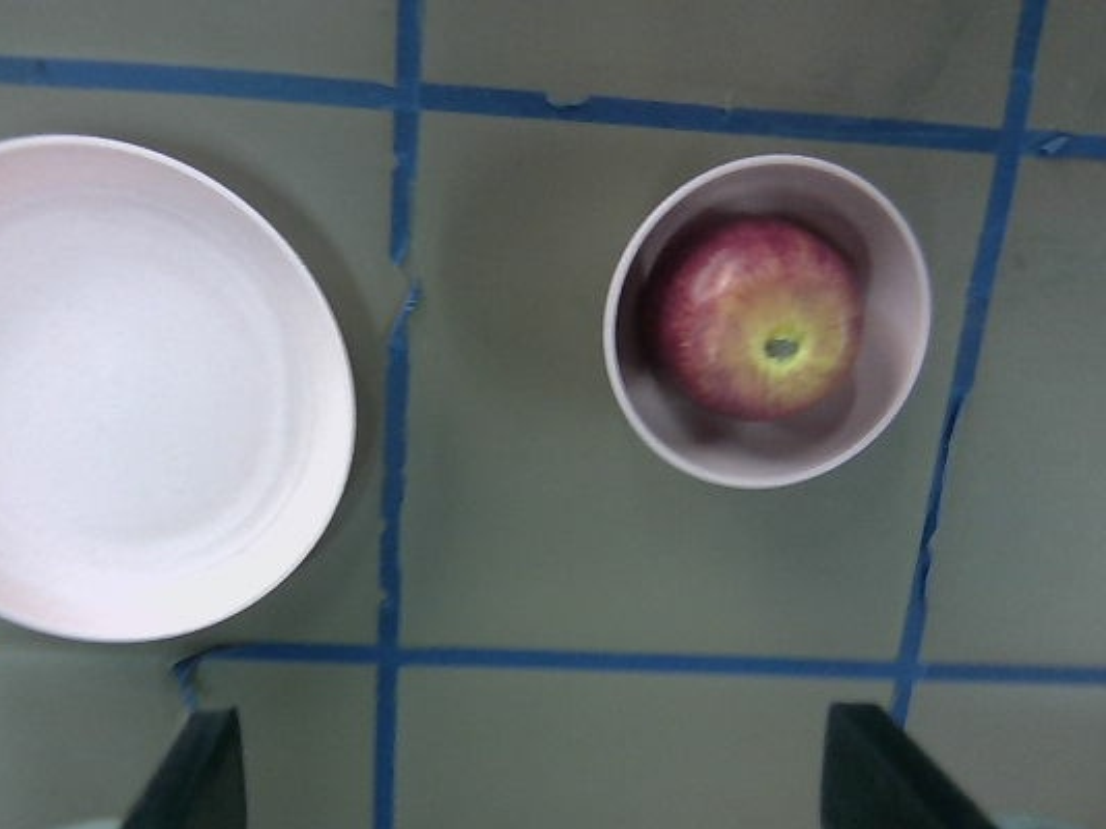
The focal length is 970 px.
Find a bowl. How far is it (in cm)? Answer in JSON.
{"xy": [808, 191], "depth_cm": 35.8}
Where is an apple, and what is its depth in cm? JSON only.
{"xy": [754, 311], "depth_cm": 33.5}
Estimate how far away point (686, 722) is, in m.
0.46
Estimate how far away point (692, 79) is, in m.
0.38
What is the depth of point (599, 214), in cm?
38.9
